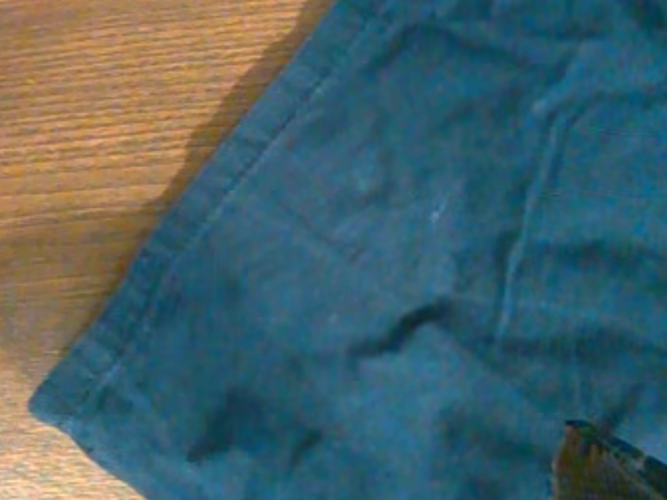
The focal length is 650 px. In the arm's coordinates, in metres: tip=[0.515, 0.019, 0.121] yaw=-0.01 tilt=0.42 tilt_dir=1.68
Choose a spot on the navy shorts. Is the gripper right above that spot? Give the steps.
Navy shorts: pixel (523, 227)
Where the gripper would land: (266, 315)
Gap right in the picture ≈ 0.087 m
Gap up in the picture ≈ 0.031 m
Picture right, in the arm's axes = (cos(yaw), sin(yaw)) = (cos(-0.01), sin(-0.01)) = (1.000, -0.010)
Picture up, in the arm's axes = (-sin(yaw), cos(yaw)) = (0.010, 1.000)
Move = gap right · picture right + gap up · picture up = 0.087 · (1.000, -0.010) + 0.031 · (0.010, 1.000) = (0.087, 0.030) m
Goal = tip + move = (0.515, 0.019) + (0.087, 0.030) = (0.602, 0.049) m
Length of the move = √(0.087² + 0.030²) = 0.092 m
Lined up (within 0.02 m)? 0.092 ≥ 0.02, so no
